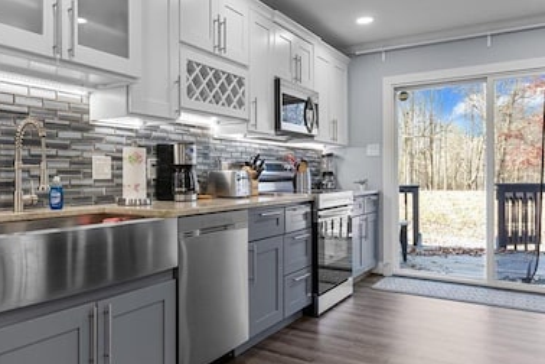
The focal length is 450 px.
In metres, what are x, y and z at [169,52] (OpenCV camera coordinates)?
(-0.61, -0.75, 2.60)

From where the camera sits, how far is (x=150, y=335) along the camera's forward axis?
6.53 ft

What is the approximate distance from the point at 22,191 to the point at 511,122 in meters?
4.43

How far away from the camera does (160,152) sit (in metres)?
2.87

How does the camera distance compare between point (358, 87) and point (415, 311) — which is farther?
point (358, 87)

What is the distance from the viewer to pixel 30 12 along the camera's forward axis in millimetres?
1755

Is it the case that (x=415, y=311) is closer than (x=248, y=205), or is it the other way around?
(x=248, y=205)

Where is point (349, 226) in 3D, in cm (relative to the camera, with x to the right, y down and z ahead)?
(67, 40, 418)

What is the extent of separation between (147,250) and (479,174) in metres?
4.00

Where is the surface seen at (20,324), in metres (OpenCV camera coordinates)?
(-0.84, 0.48, 1.43)

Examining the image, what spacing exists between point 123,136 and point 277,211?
1118 millimetres

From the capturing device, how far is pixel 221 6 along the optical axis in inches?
120

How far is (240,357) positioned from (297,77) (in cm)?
247

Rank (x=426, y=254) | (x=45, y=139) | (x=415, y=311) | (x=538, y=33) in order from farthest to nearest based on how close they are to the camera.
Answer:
(x=426, y=254), (x=538, y=33), (x=415, y=311), (x=45, y=139)

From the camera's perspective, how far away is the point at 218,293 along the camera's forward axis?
96.4 inches

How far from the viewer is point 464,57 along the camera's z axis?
4.80 meters

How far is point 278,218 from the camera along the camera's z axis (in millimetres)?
3094

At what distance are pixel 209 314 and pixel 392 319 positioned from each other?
1.72 meters

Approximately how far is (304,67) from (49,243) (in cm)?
323

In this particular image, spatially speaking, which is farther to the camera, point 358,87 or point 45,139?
point 358,87

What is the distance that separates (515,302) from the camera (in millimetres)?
4113

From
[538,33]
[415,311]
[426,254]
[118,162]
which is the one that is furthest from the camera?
[426,254]

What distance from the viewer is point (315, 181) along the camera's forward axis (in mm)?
5153
